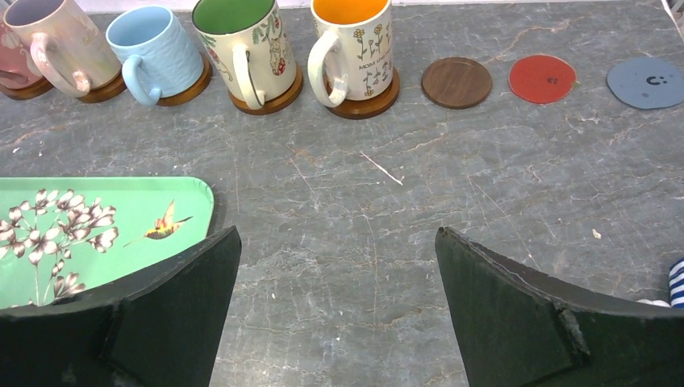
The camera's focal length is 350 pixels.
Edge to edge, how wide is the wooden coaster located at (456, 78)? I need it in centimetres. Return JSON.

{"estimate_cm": 9.0}

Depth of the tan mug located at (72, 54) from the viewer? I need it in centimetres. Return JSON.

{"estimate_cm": 48.4}

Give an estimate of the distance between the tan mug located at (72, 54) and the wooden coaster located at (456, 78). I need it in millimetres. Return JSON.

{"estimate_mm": 533}

